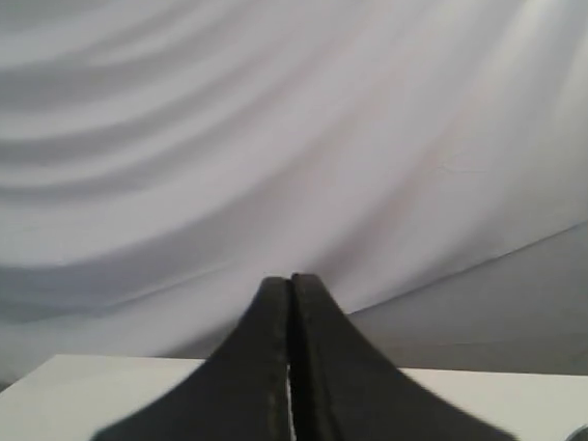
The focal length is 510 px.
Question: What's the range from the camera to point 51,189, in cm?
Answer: I'd estimate 120.6 centimetres.

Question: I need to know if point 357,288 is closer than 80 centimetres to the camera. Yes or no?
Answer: no

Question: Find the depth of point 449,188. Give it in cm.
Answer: Roughly 103.3 centimetres from the viewpoint.

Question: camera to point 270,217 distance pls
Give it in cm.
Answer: Roughly 110.8 centimetres from the viewpoint.

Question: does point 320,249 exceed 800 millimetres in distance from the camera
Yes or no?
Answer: yes

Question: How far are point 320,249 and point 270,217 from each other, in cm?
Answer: Around 13.0 centimetres.

